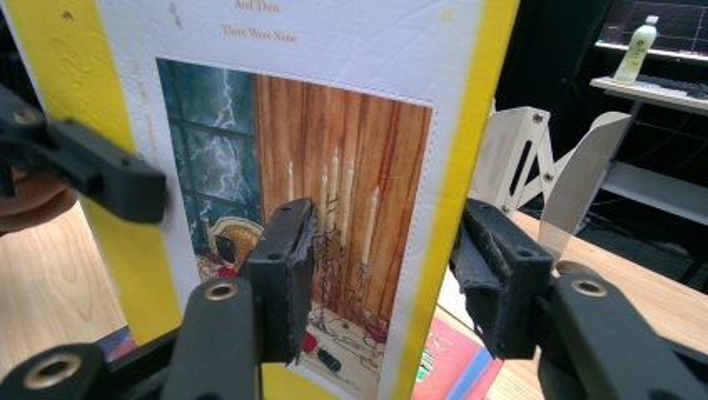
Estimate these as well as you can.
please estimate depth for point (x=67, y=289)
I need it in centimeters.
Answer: 28.0
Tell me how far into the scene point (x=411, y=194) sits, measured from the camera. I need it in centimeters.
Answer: 7.7
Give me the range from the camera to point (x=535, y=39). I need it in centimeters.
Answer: 164.2
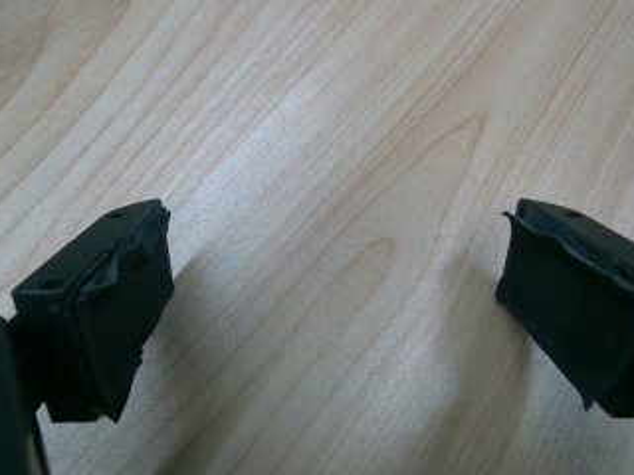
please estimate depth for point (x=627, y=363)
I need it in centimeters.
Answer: 6.6
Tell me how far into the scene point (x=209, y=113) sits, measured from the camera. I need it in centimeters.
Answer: 12.1
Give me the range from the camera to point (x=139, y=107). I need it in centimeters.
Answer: 12.2
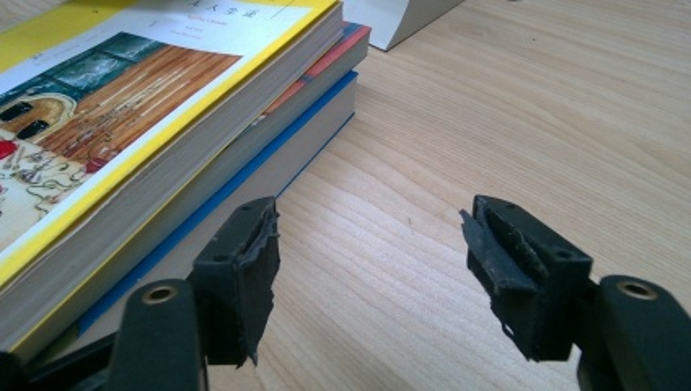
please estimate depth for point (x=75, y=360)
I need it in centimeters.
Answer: 6.0
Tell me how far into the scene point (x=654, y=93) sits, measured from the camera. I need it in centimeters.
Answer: 24.3
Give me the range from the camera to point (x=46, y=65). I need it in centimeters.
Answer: 15.8
